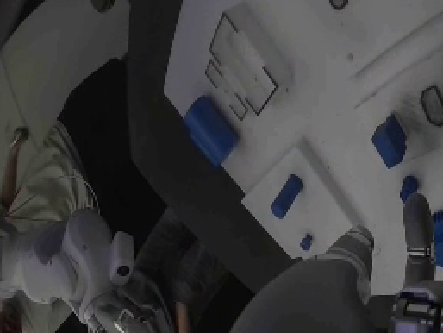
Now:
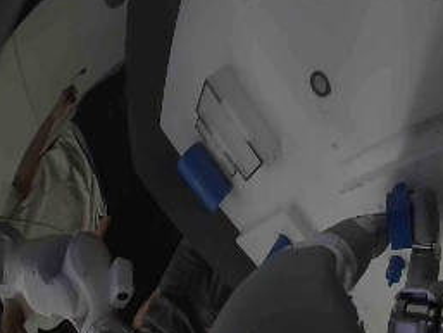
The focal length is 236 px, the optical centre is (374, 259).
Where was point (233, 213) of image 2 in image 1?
[239, 170]
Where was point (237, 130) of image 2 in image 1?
[251, 59]
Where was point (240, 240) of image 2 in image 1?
[245, 200]
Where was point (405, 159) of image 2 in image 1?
[417, 61]
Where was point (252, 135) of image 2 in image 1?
[267, 62]
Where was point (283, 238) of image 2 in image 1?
[293, 179]
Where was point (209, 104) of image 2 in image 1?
[224, 39]
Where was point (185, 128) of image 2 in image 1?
[190, 84]
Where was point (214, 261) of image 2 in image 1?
[216, 242]
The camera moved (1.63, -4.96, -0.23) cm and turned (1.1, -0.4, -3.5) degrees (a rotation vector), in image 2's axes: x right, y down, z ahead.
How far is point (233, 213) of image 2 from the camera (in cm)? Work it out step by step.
In image 1: (239, 170)
Lens distortion: too large to triangulate
Depth ≈ 27.2 cm
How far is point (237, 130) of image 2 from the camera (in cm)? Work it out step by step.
In image 1: (251, 59)
Lens distortion: too large to triangulate
Depth ≈ 15.0 cm
